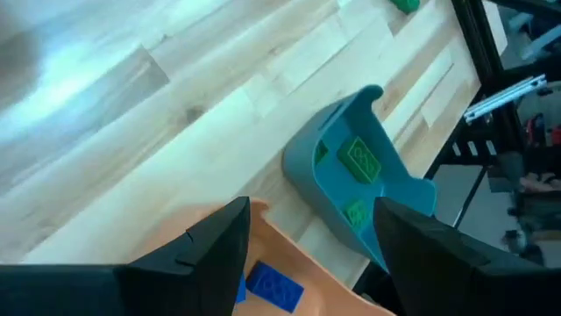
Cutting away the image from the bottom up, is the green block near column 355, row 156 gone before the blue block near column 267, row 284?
no
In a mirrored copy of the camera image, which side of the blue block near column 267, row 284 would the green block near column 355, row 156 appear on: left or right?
left
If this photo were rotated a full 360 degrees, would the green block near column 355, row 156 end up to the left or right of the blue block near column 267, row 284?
right
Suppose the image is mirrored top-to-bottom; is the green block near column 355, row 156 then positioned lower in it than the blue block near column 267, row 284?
yes
